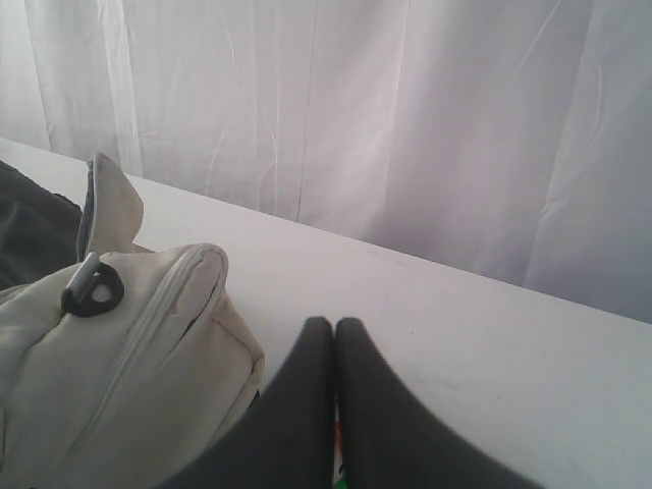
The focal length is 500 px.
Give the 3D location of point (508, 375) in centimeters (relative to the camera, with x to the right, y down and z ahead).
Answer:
(20.8, 17.2, 57.1)

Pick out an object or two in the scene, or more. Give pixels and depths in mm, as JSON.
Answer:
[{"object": "white curtain", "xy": [408, 122], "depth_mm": 781}]

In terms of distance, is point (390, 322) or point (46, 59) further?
point (46, 59)

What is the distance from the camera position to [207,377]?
464 millimetres

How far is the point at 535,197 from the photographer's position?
0.742 m

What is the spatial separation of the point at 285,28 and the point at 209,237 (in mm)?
358

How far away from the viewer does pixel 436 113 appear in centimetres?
75.6

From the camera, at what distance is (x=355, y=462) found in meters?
0.068

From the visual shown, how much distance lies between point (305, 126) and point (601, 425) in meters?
0.599

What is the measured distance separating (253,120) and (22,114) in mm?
622

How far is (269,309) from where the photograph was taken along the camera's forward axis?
2.125ft

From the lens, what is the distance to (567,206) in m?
0.727

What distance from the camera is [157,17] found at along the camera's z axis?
35.72 inches

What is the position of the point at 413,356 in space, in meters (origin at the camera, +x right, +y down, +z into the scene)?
(0.103, 0.155, 0.587)

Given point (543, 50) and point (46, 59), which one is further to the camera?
point (46, 59)

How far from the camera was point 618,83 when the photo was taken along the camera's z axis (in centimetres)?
64.5

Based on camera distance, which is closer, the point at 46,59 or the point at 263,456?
the point at 263,456

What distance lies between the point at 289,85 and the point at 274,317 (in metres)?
0.411
